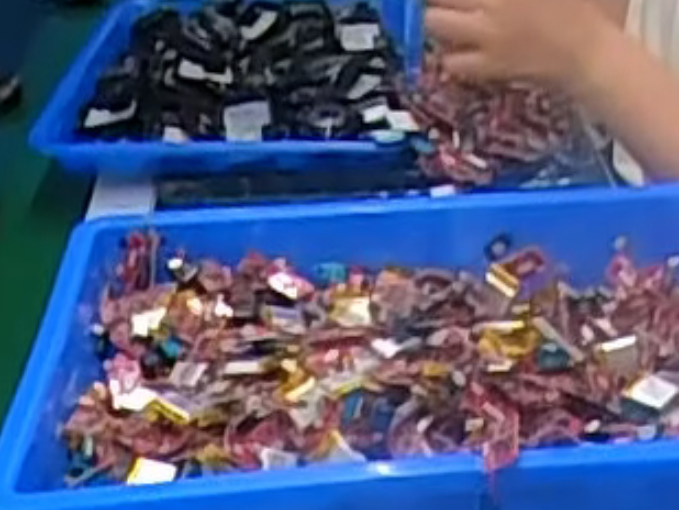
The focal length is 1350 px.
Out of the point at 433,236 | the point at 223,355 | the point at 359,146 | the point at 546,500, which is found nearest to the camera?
the point at 546,500

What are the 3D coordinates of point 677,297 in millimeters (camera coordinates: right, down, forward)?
(160, 20, 628)

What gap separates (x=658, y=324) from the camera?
0.62 m

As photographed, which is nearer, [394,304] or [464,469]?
[464,469]

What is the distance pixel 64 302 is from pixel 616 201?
28.9 cm

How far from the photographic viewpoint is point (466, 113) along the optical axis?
883 mm

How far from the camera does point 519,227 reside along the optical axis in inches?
28.33

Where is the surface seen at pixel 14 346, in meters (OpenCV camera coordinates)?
(-0.201, 0.058, 0.874)

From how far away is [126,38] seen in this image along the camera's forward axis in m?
1.09

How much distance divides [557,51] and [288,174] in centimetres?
19.2

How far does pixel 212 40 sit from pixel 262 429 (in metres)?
0.48

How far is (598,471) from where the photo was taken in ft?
1.68

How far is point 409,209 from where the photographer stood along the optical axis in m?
0.72

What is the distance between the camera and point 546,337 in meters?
0.59

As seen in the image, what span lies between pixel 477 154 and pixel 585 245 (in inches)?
6.16

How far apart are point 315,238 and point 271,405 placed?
0.17 metres

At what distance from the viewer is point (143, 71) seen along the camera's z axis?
964mm

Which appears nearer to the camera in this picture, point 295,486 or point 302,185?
point 295,486

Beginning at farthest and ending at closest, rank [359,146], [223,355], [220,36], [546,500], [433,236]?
[220,36] > [359,146] > [433,236] > [223,355] > [546,500]

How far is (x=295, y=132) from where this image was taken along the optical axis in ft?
2.91

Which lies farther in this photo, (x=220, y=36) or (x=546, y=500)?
(x=220, y=36)

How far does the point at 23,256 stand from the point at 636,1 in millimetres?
480

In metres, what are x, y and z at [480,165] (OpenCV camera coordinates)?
(0.090, -0.057, 0.862)
